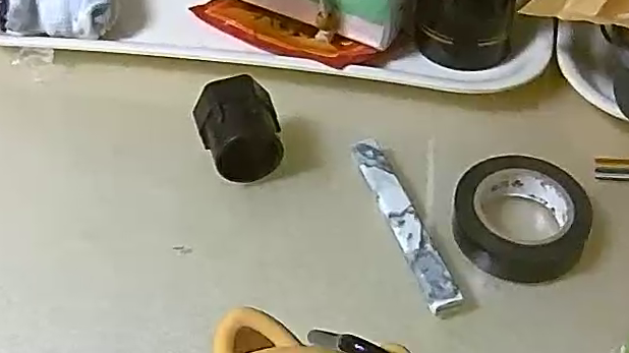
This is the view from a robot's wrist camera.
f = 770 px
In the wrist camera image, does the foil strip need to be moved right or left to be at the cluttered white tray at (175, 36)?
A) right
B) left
B

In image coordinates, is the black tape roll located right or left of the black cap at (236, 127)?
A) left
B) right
B

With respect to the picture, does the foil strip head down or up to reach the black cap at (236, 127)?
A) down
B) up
B

